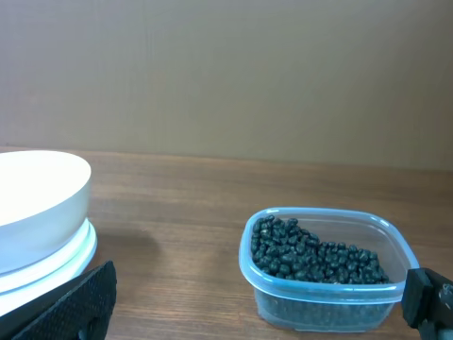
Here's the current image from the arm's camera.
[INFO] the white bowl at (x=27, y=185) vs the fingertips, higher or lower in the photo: higher
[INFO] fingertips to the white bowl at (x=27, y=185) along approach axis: 253 millimetres
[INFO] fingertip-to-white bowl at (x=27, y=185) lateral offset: 289 millimetres left
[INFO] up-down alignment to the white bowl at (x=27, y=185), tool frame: 99 millimetres down
